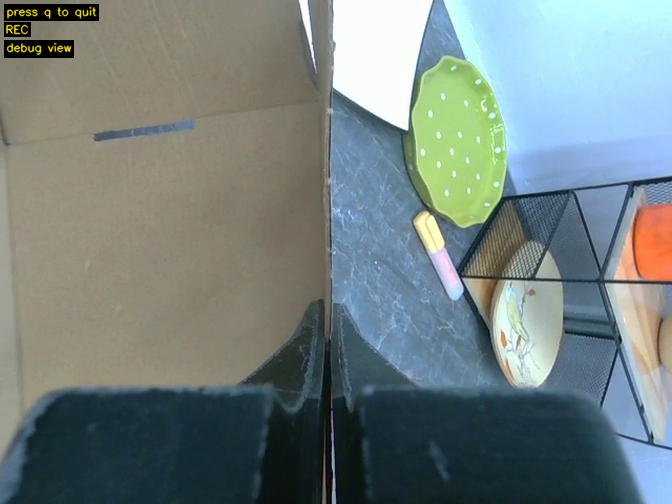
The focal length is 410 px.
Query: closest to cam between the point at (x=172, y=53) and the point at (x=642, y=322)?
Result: the point at (x=172, y=53)
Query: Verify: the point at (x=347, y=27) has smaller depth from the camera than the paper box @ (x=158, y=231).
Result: no
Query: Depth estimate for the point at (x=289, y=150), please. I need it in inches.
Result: 6.8 inches
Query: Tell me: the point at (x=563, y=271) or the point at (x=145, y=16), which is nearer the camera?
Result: the point at (x=145, y=16)
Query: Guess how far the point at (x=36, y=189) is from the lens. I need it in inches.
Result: 8.2 inches
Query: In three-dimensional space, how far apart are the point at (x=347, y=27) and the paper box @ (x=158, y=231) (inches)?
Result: 11.0 inches
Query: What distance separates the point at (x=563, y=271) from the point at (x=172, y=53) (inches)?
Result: 23.7 inches
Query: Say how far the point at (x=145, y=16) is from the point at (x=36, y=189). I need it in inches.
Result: 4.4 inches
